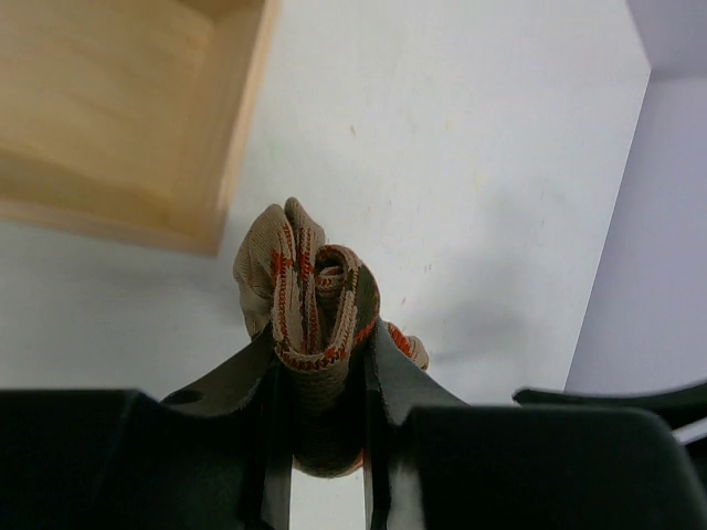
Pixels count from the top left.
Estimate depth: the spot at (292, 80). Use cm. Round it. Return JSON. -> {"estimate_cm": 25}
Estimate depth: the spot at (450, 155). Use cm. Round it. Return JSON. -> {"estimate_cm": 37}
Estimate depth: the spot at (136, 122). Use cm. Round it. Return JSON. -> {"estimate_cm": 19}
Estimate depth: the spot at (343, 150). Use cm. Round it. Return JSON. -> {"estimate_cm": 28}
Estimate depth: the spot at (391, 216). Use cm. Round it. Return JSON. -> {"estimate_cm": 33}
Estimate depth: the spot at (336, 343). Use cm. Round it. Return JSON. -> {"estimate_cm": 10}
